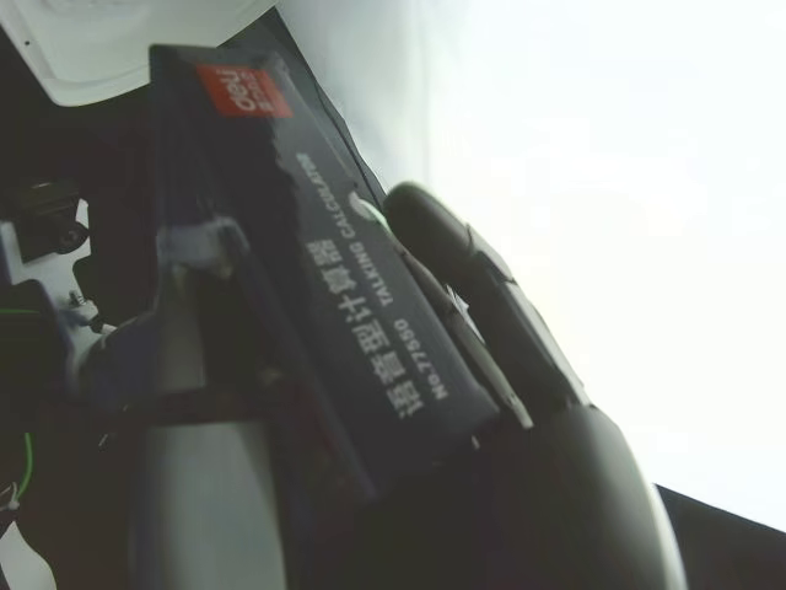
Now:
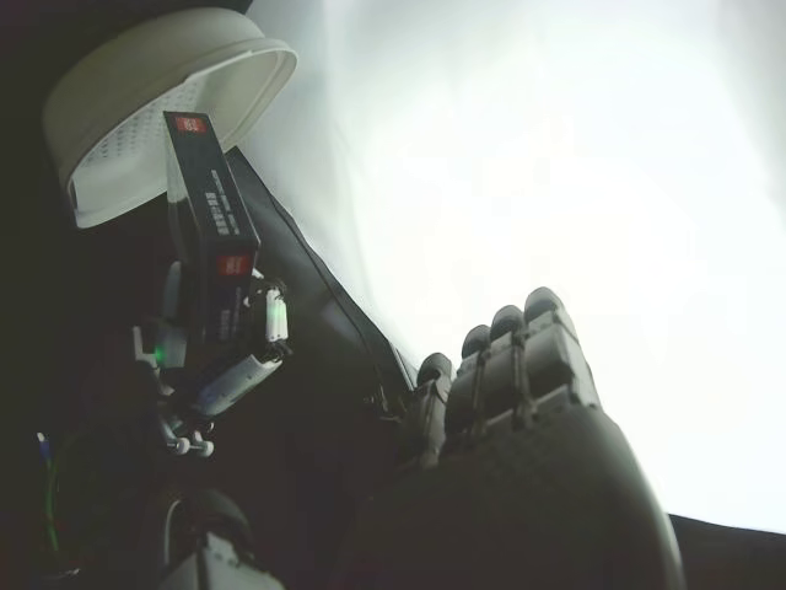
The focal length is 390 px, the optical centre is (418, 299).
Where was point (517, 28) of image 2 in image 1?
out of view
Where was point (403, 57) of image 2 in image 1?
out of view
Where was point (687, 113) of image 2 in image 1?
out of view
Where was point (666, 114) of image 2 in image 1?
out of view
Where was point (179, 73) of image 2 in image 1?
out of view
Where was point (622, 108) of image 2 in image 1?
out of view
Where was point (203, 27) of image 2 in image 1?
out of view
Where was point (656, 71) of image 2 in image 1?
out of view
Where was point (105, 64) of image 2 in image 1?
out of view
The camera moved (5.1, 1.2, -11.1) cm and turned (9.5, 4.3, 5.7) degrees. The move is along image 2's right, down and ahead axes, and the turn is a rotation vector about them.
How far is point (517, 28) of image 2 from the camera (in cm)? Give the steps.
Same point in image 1: out of view, so can't triangulate
Estimated depth ≈ 26.5 cm
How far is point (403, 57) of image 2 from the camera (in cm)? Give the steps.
Same point in image 1: out of view, so can't triangulate
Estimated depth ≈ 31.3 cm
